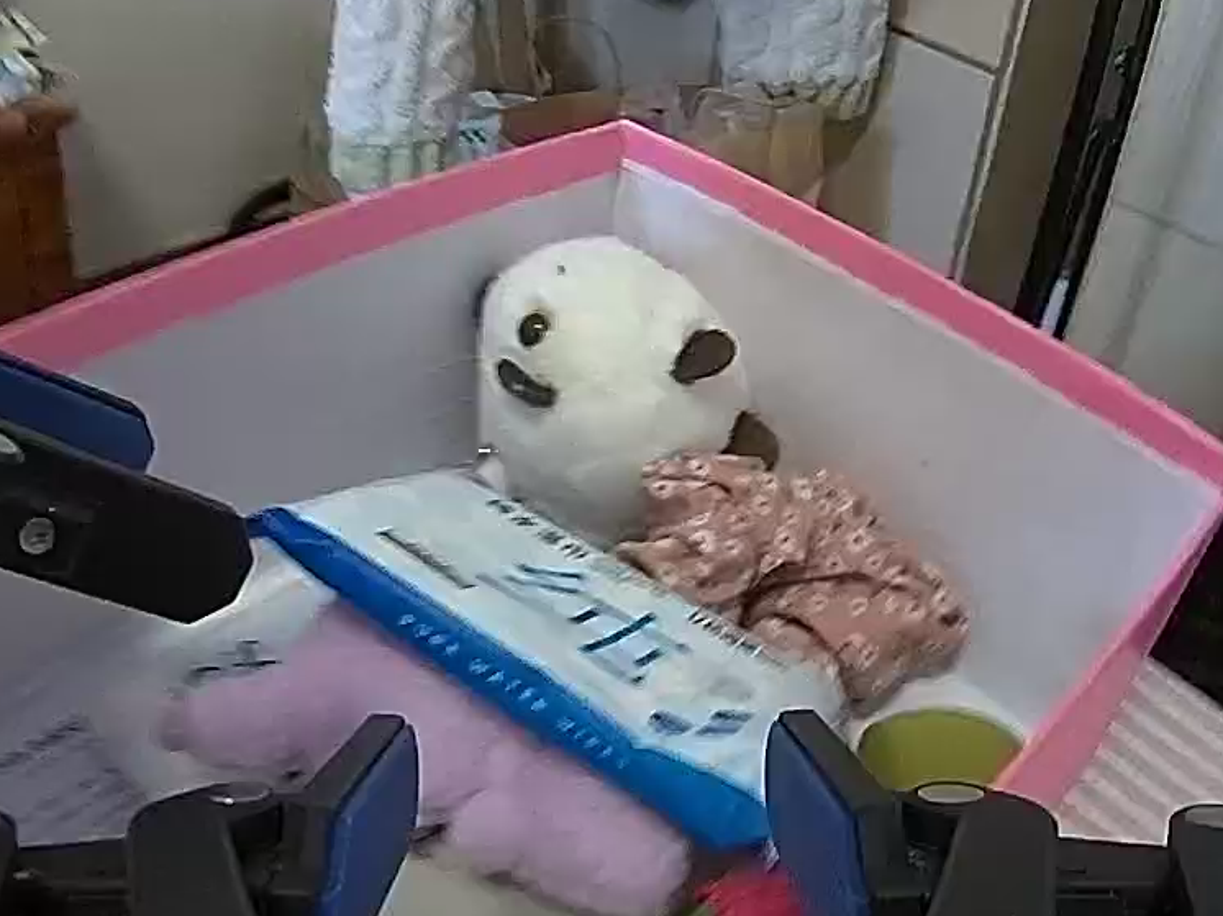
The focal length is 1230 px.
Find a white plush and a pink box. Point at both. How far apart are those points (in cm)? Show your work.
White plush: pixel (597, 367), depth ≈ 30.6 cm
Pink box: pixel (933, 302), depth ≈ 29.9 cm
Difference in the image plane ≈ 8.7 cm
Depth difference = 30.6 - 29.9 = 0.7 cm
Total distance = √(difference in the image plane² + depth difference²) = √(8.7² + 0.7²) = 8.7 cm
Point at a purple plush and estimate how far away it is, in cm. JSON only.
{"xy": [474, 761], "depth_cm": 24.1}
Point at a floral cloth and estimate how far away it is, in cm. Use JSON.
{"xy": [786, 556], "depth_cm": 30.6}
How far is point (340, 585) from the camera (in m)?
0.240
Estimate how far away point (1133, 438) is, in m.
0.268
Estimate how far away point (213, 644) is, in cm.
31.7
